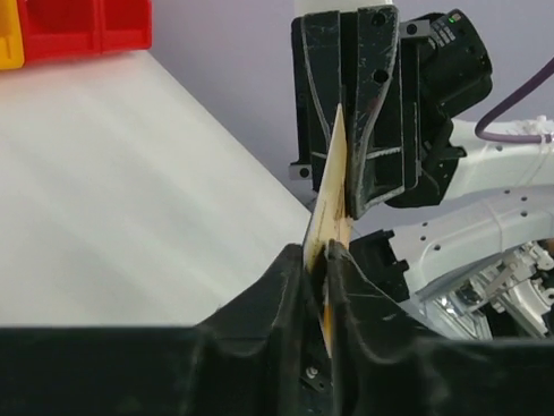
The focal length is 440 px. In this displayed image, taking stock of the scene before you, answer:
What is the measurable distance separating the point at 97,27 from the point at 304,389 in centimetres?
49.2

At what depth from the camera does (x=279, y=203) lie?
72.7 cm

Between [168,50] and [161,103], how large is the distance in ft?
0.546

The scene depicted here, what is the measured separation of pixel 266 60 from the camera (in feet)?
2.424

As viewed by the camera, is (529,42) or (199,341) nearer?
(199,341)

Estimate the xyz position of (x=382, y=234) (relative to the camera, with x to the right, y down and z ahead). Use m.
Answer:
(0.125, 0.031, 0.518)

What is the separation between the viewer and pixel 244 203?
651 millimetres

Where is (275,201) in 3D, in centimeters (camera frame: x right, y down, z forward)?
(-0.1, -1.1, 72.3)

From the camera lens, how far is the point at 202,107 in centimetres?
73.8

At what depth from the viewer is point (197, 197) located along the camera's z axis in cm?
57.8

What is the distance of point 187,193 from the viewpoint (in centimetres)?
56.7

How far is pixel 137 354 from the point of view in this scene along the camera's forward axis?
34 mm

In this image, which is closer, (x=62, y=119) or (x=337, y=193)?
(x=337, y=193)

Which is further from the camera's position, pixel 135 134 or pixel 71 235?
pixel 135 134

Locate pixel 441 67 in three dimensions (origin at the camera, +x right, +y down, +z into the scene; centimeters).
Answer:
(11.4, -9.8, 29.7)

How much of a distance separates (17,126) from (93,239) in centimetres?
13.5

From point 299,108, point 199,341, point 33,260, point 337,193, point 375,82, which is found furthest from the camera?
point 33,260

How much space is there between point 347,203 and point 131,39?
0.544 meters

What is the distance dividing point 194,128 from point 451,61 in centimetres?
45.2

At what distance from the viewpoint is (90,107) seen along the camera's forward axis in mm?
534

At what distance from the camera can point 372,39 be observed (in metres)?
0.227

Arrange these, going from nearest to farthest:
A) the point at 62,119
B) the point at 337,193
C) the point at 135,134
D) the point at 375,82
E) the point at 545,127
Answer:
the point at 337,193 → the point at 375,82 → the point at 545,127 → the point at 62,119 → the point at 135,134

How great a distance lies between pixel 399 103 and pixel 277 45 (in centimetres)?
53.3
